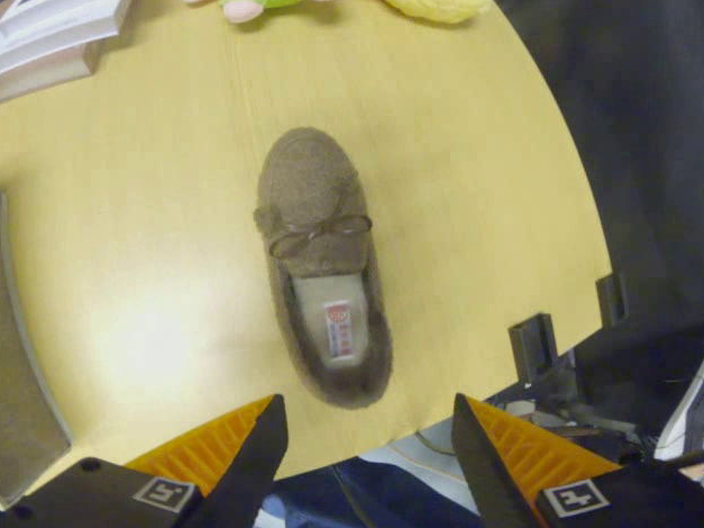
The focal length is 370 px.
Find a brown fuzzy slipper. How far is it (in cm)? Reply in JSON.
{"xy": [311, 215], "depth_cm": 24.1}
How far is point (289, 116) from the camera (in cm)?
32.1
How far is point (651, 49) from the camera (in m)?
0.555
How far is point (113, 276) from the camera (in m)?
0.254
